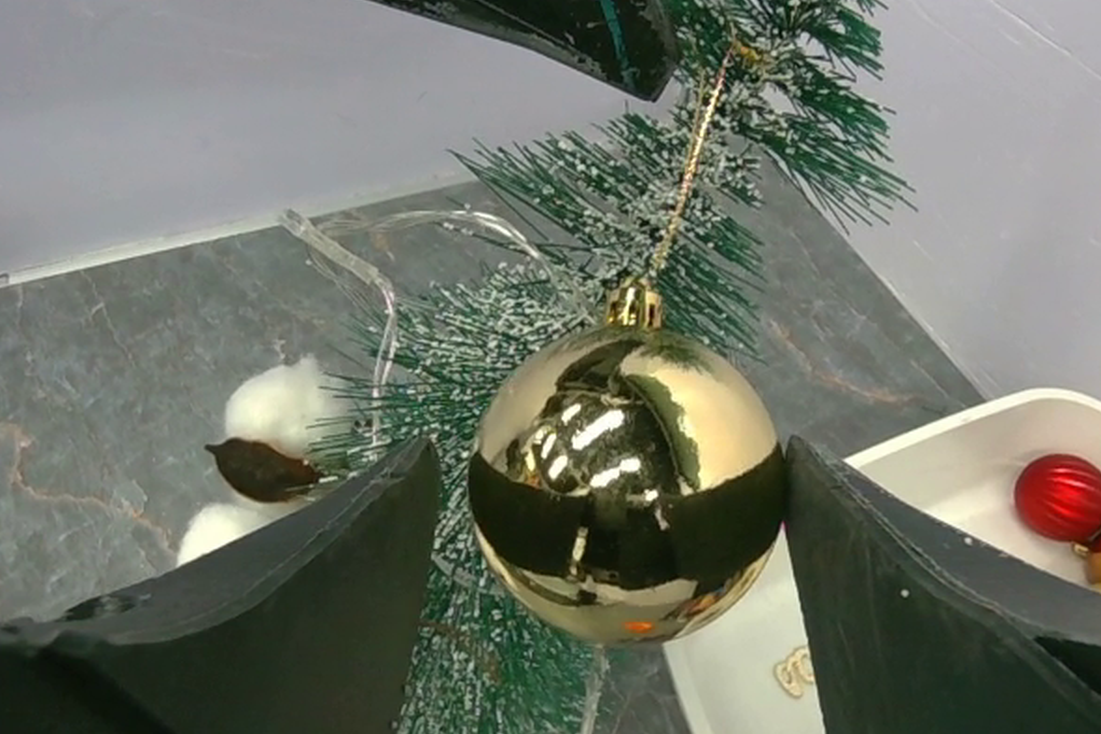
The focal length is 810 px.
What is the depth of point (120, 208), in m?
0.650
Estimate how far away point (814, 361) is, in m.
0.622
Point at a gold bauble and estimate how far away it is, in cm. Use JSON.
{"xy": [629, 464], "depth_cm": 12.1}
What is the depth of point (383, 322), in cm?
59.4
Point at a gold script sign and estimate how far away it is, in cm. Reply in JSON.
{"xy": [794, 682], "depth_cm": 46.4}
